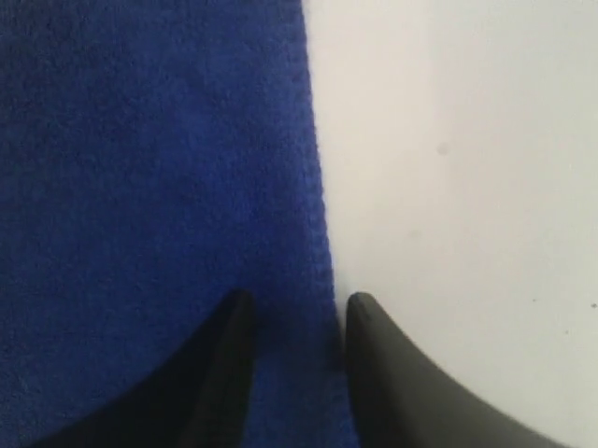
The straight-line distance between the gripper tips and the blue towel seen at x=161, y=184 is 2 inches.
